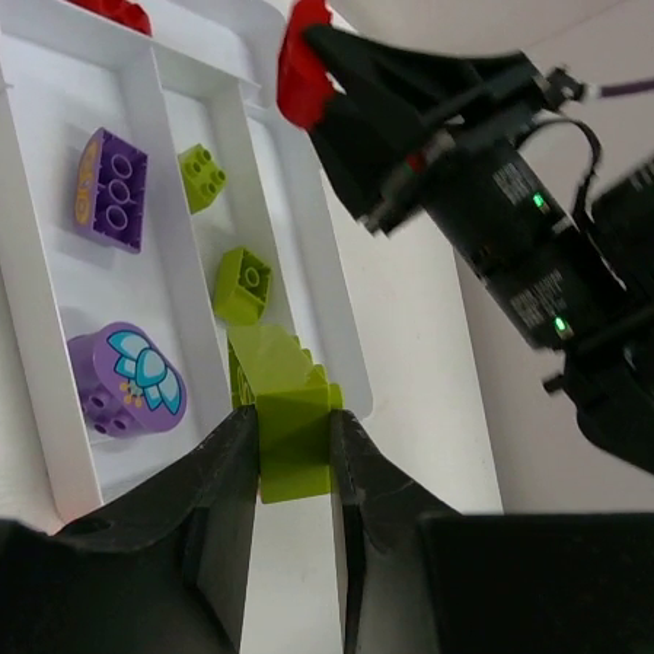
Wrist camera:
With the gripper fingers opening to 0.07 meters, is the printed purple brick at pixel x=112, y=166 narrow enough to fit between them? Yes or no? yes
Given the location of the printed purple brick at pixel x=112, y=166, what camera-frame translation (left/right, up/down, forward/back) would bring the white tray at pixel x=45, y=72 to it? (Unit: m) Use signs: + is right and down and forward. (0.038, 0.053, -0.002)
